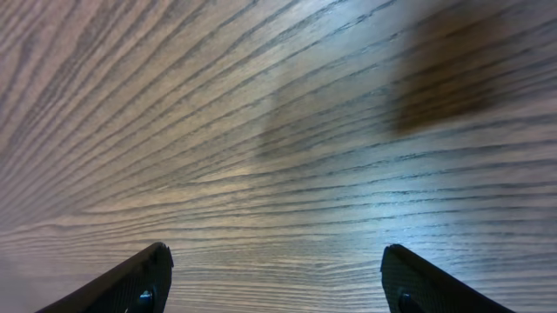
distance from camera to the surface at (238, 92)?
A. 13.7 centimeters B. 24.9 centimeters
A
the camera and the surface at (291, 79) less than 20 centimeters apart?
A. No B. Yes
B
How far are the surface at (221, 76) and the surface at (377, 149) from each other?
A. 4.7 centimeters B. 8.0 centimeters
B
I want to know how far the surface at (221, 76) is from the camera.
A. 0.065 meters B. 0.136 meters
B
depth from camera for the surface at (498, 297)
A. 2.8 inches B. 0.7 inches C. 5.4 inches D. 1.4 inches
C
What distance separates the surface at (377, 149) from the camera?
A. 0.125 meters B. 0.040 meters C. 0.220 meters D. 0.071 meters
A
